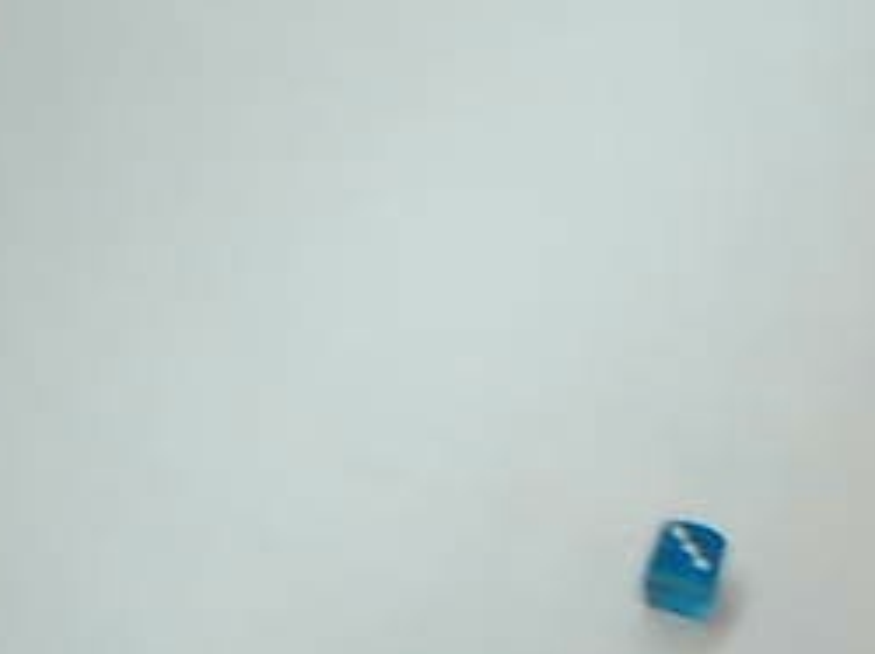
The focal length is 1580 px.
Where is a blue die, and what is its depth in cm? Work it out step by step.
Location: (691, 550)
Edges: (675, 613), (692, 523)
Apparent size = sqrt((692 - 675)^2 + (613 - 523)^2) = 92 px
Actual size: about 1.5 cm
Distance = focal length * actual size / apparent size = 1580 * 1.5 / 92 = 25.8 cm
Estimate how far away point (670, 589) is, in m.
0.265
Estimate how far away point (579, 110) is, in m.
0.372
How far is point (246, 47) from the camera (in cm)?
38.9
